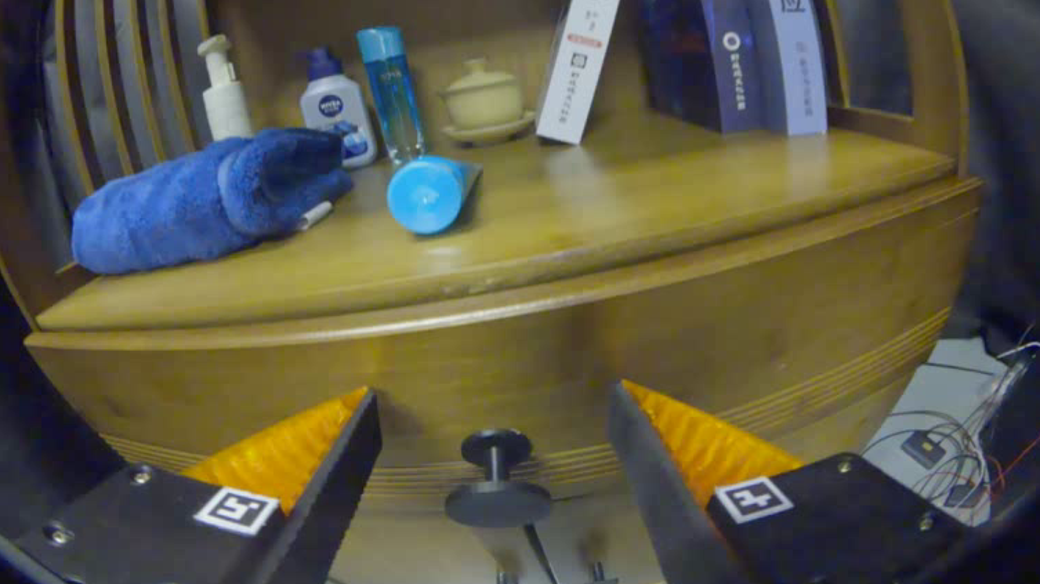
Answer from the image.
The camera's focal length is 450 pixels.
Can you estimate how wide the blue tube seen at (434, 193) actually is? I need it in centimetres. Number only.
3.3
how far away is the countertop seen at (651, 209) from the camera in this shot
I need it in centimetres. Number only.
17.6
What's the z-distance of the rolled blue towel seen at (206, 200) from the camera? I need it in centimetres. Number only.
19.5
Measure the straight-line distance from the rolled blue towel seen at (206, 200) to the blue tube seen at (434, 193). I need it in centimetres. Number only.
12.3
